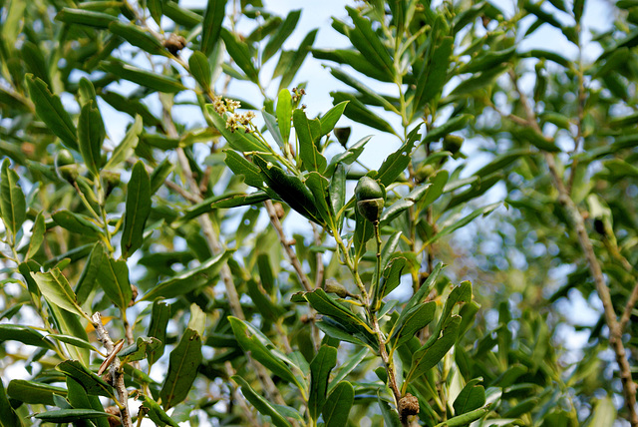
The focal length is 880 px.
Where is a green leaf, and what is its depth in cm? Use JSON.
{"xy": [136, 210], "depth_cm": 49.6}
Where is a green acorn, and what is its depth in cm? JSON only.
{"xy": [370, 199], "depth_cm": 40.4}
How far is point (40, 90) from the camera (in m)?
0.518
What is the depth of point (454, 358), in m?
0.499
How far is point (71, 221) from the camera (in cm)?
50.8
